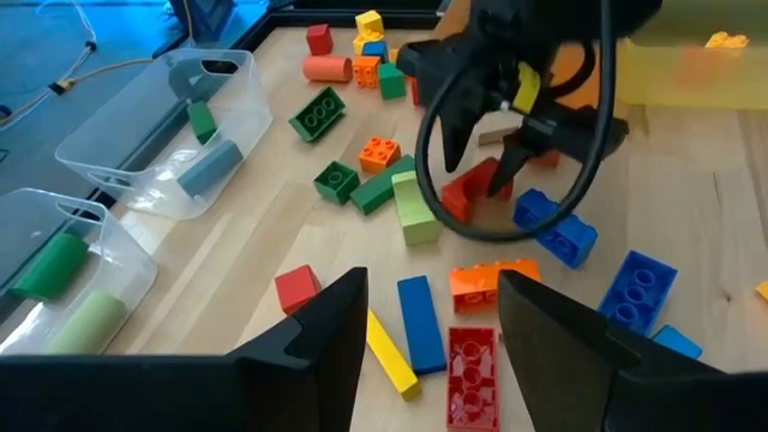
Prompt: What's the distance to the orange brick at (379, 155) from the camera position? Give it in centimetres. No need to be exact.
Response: 39

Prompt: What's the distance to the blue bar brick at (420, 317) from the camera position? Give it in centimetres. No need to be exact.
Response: 29

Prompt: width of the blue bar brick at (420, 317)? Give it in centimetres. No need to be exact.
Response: 2

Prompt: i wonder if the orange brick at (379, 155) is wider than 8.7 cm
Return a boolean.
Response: False

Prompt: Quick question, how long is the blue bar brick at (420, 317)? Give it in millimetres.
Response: 72

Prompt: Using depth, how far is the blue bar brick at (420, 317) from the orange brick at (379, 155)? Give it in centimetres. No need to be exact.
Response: 17

